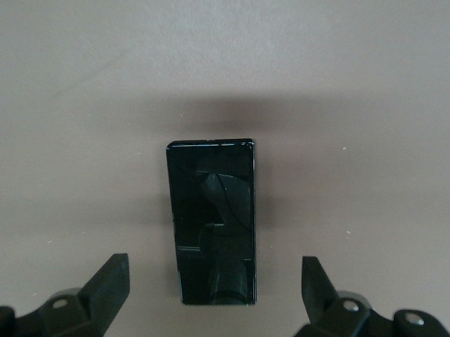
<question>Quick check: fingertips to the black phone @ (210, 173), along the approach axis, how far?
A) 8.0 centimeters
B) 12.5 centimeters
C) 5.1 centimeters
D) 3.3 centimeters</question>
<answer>A</answer>
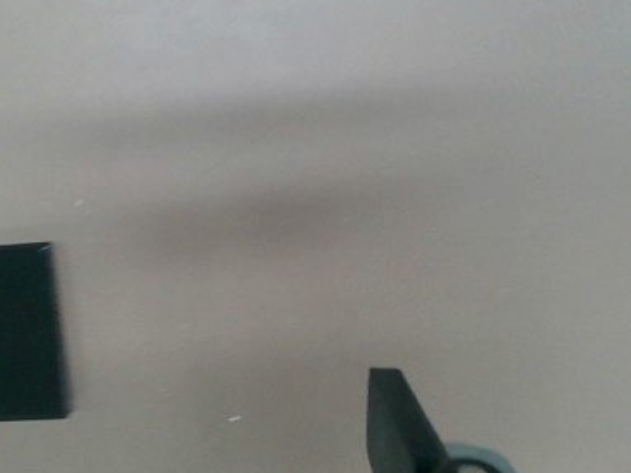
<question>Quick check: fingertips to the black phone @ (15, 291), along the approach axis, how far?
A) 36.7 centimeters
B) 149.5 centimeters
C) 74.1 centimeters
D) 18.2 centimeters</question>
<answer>A</answer>
